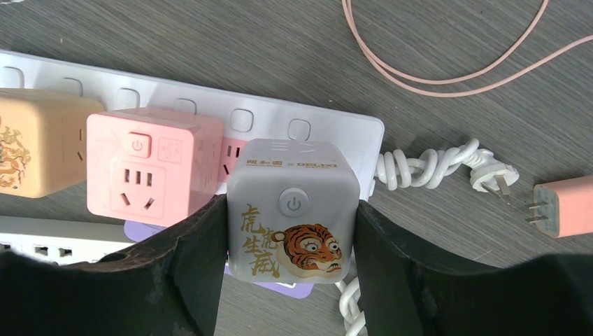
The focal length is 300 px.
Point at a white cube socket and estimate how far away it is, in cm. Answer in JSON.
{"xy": [293, 188], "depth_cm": 12.3}
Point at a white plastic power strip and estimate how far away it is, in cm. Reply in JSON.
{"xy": [266, 118], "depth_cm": 21.8}
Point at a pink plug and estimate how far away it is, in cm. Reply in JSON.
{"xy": [153, 146], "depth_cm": 16.3}
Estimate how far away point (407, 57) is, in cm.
23.5
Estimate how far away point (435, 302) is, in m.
0.057
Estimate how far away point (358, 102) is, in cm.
24.3
